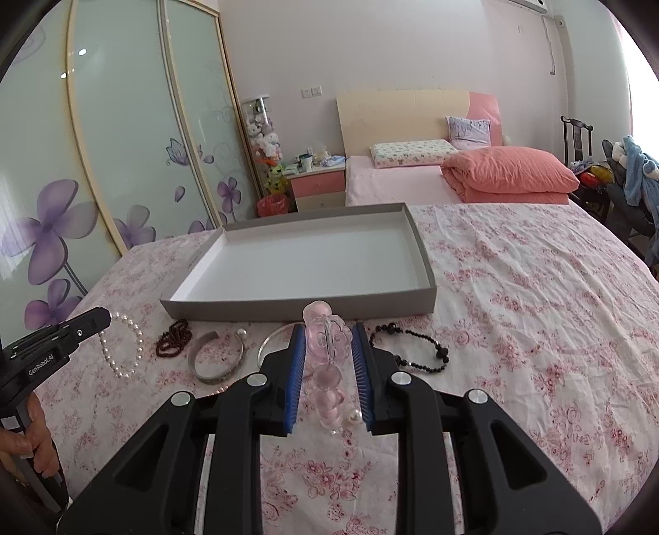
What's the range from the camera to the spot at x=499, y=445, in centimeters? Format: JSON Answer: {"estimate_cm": 4.4}
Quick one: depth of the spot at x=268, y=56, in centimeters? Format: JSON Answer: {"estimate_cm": 160.5}
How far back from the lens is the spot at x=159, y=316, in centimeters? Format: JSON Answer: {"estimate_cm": 30.5}
